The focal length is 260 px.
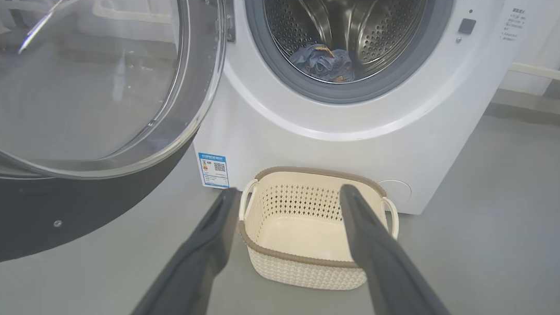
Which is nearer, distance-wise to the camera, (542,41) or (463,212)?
(463,212)

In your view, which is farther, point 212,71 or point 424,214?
point 424,214

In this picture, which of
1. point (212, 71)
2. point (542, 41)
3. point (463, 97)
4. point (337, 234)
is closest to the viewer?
point (212, 71)

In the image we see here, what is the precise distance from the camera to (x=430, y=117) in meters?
0.426

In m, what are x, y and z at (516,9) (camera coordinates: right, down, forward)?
(0.328, -0.206, 0.307)

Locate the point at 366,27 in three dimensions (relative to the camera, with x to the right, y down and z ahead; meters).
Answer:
(0.223, -0.332, 0.619)

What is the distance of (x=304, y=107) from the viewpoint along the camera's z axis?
471 mm

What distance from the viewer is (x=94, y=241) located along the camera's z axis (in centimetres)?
52.1

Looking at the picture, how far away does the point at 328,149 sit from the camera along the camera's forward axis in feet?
1.648

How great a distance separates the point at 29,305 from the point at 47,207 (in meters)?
0.339

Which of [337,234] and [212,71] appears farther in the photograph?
[337,234]

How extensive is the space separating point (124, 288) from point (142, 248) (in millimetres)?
76

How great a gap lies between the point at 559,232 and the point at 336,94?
27.56 inches

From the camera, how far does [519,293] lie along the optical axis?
0.459m

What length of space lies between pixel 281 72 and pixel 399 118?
0.230 metres

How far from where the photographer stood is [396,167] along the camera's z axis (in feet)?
1.651

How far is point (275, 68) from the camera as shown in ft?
1.428

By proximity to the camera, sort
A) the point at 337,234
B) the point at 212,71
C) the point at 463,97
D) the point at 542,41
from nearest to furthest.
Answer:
the point at 212,71, the point at 463,97, the point at 337,234, the point at 542,41

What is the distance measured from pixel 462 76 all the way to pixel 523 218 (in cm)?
51.5

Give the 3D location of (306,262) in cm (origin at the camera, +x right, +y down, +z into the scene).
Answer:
(3.9, 15.4, 37.0)

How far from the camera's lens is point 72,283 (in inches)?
17.96

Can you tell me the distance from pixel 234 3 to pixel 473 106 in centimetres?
42.5

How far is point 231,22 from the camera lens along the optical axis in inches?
15.45
